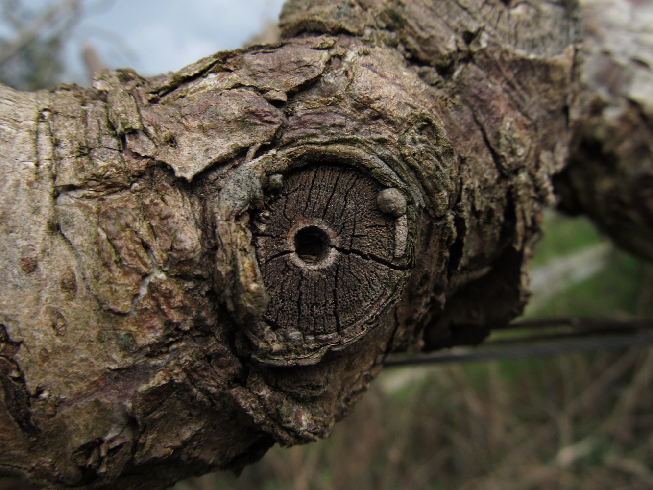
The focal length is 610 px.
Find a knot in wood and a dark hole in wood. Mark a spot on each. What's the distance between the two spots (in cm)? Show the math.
Knot in wood: at (326, 261), depth ≈ 6.8 cm
Dark hole in wood: at (311, 244), depth ≈ 7.1 cm
Offset across the image ≈ 0.3 cm
Depth offset = 7.1 − 6.8 = 0.3 cm
Total distance = √(offset across the image² + depth offset²) = √(0.3² + 0.3²) = 0.4 cm
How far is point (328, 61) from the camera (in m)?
0.074
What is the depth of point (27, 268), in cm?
6.3
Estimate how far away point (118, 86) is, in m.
0.073
